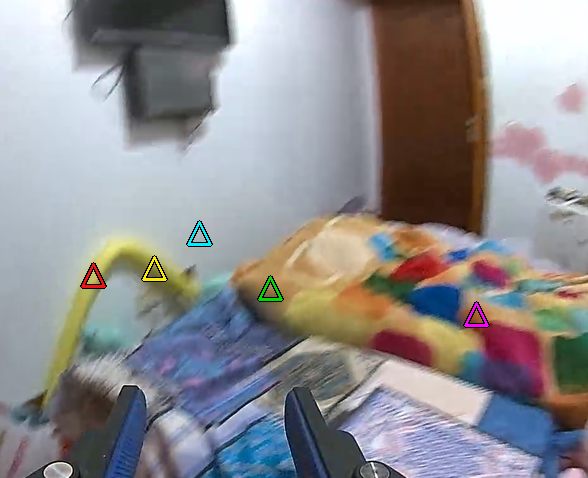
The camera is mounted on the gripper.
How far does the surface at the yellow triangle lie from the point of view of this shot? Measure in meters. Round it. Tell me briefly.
Estimated at 1.45 m.
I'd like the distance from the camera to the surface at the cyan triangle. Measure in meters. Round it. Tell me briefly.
Its depth is about 1.71 m.
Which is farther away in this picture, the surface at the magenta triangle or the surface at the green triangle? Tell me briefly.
That would be the surface at the green triangle.
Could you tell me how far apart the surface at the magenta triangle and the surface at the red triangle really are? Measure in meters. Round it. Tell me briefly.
About 1.18 m apart.
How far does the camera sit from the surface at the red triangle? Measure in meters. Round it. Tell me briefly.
It's 1.23 m away.
